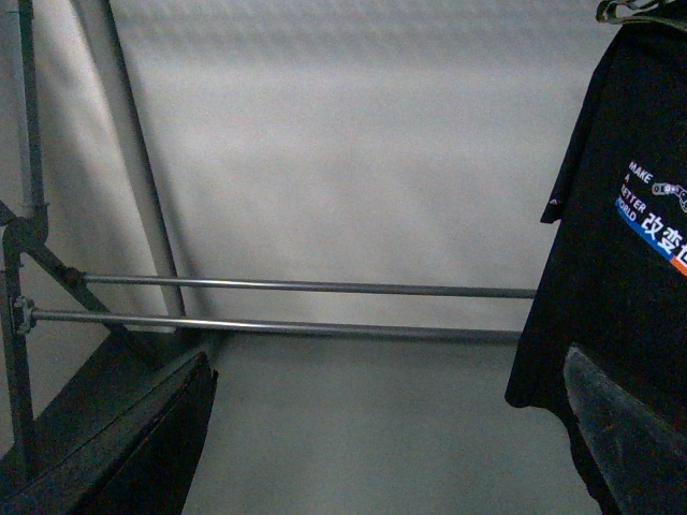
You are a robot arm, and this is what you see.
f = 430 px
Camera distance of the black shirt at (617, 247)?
Close to 64.2 centimeters.

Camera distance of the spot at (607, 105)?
Close to 62.6 centimeters.

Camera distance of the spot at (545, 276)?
Close to 76.9 centimeters.

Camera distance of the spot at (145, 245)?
Close to 146.5 centimeters.

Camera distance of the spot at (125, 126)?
Close to 130.2 centimeters.

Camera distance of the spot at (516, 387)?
Close to 91.2 centimeters.

